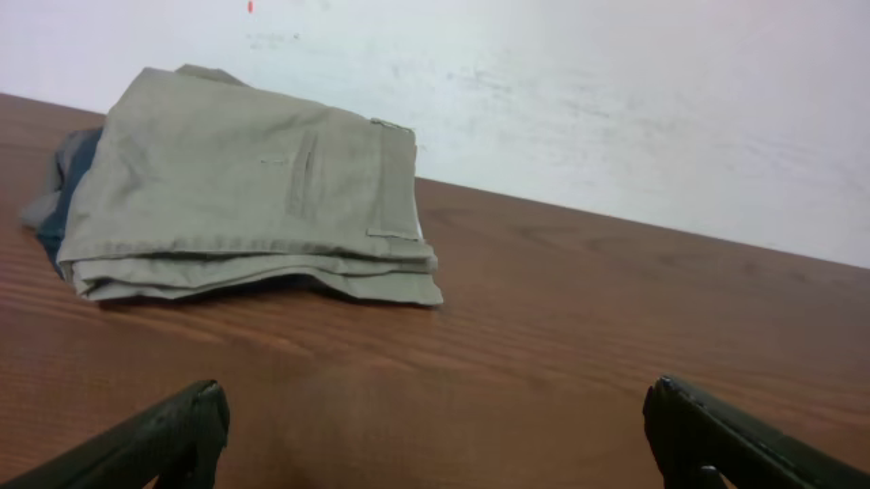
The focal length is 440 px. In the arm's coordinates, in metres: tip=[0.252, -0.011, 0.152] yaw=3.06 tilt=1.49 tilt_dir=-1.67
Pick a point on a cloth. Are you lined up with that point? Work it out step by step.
Cloth: pixel (246, 188)
Going straight down, the gripper lands: below the image
Gap right in the image ≈ -0.129 m
Gap up in the image ≈ 0.249 m
Image right, in the arm's axes = (cos(yaw), sin(yaw)) = (cos(3.06), sin(3.06)) = (-0.997, 0.082)
Image up, in the arm's axes = (-sin(yaw), cos(yaw)) = (-0.082, -0.997)
Move = gap right × image right + gap up × image up = -0.129 × (-0.997, 0.082) + 0.249 × (-0.082, -0.997) = (0.108, -0.259) m
New position = tip + move = (0.252, -0.011) + (0.108, -0.259) = (0.360, -0.270) m
Distance to move = √(0.108² + (-0.259)²) = 0.281 m
Lined up (within 0.02 m)? 0.281 ≥ 0.02, so no
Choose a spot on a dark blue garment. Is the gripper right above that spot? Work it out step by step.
Dark blue garment: pixel (52, 228)
Going straight down, the gripper lands: below the image
Gap right in the image ≈ -0.252 m
Gap up in the image ≈ 0.212 m
Image right, in the arm's axes = (cos(yaw), sin(yaw)) = (cos(3.06), sin(3.06)) = (-0.997, 0.082)
Image up, in the arm's axes = (-sin(yaw), cos(yaw)) = (-0.082, -0.997)
Move = gap right × image right + gap up × image up = -0.252 × (-0.997, 0.082) + 0.212 × (-0.082, -0.997) = (0.234, -0.232) m
New position = tip + move = (0.252, -0.011) + (0.234, -0.232) = (0.486, -0.243) m
Distance to move = √(0.234² + (-0.232)²) = 0.330 m
Lined up (within 0.02 m)? 0.330 ≥ 0.02, so no
